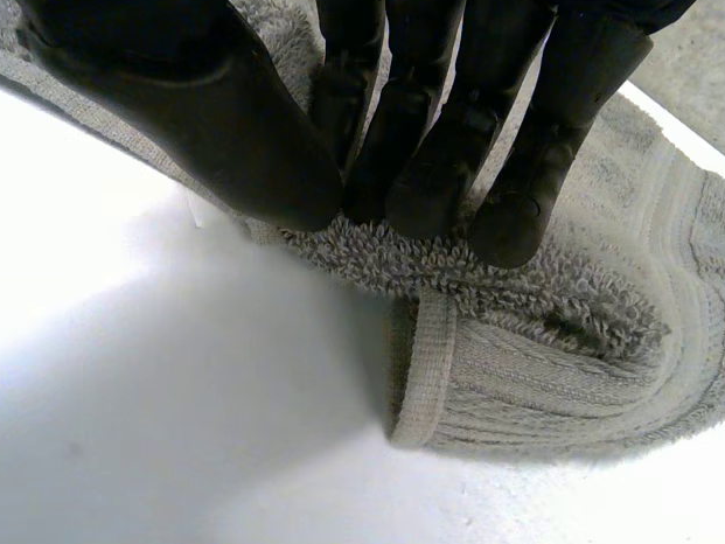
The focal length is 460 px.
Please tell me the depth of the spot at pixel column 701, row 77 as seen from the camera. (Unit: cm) Approx. 52.3 cm
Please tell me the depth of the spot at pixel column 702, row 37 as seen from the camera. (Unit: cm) Approx. 51.2 cm
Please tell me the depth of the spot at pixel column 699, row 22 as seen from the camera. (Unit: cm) Approx. 51.0 cm
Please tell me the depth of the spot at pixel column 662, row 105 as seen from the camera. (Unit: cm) Approx. 55.4 cm
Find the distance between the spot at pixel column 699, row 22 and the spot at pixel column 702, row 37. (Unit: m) Approx. 0.016 m
